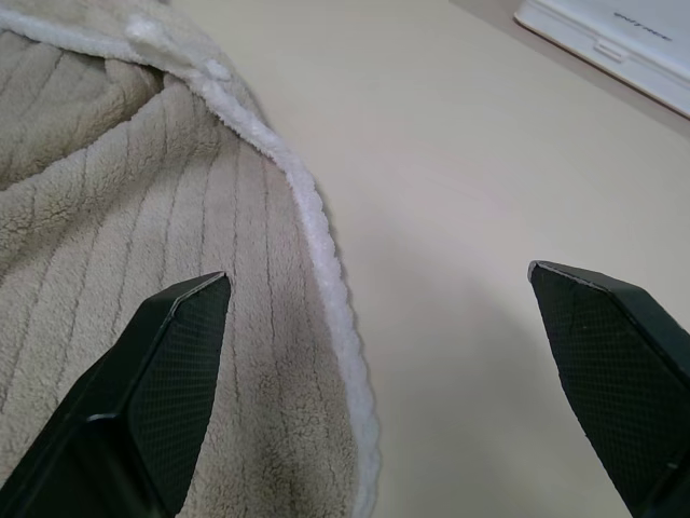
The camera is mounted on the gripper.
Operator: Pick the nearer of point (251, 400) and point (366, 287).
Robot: That would be point (251, 400).
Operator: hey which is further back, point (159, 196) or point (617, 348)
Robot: Point (159, 196) is further.
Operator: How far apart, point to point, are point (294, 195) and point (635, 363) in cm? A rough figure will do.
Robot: Best guess: 13 centimetres.
